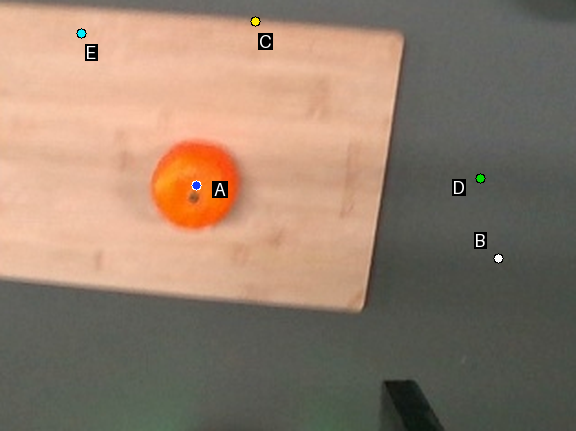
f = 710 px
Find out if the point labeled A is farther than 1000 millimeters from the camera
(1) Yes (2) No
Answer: (2)
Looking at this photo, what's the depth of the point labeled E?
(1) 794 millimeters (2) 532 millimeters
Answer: (2)
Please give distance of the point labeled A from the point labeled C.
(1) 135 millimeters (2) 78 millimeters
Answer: (1)
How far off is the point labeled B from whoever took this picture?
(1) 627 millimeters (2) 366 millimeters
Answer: (1)
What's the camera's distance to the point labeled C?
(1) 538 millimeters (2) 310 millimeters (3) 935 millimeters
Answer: (1)
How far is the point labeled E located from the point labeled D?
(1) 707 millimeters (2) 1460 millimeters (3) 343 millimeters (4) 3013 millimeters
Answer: (3)
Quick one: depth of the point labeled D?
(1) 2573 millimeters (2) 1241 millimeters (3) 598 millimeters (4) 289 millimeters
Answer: (3)
